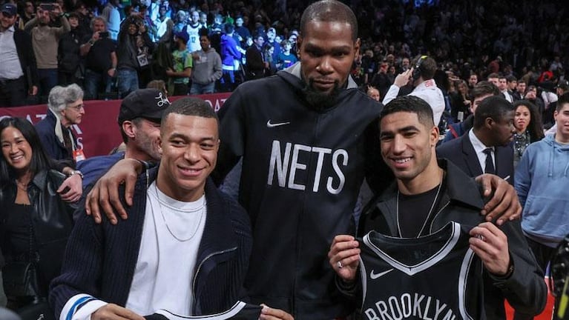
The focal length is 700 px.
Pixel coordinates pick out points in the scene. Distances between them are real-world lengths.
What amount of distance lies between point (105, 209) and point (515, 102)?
20.0 feet

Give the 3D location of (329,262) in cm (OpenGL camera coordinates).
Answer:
(17, -39, -266)

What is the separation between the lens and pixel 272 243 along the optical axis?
275 cm

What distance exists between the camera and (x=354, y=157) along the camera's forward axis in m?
2.77

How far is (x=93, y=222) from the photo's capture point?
93.7 inches

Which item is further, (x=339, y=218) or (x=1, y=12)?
(x=1, y=12)

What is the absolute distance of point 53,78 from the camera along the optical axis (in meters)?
10.5

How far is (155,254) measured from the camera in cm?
243

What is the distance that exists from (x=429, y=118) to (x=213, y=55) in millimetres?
10729

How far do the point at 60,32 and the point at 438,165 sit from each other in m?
8.76

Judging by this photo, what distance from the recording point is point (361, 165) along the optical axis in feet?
9.14

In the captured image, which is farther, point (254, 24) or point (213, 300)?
point (254, 24)

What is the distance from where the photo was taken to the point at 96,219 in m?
2.36

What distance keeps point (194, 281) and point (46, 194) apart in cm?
228

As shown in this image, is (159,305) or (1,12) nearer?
(159,305)

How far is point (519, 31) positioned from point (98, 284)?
28.4 metres

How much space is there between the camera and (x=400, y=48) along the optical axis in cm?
2342

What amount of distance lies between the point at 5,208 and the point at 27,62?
19.1 feet

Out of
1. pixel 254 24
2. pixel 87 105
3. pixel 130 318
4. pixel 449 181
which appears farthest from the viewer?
pixel 254 24

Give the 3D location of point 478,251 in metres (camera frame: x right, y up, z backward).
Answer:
(0.66, -0.31, -2.37)

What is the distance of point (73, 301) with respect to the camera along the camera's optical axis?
7.51 feet

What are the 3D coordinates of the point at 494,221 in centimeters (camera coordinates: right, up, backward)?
(77, -22, -254)

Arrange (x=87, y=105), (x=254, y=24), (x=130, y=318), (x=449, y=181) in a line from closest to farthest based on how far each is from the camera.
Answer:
(x=130, y=318) → (x=449, y=181) → (x=87, y=105) → (x=254, y=24)
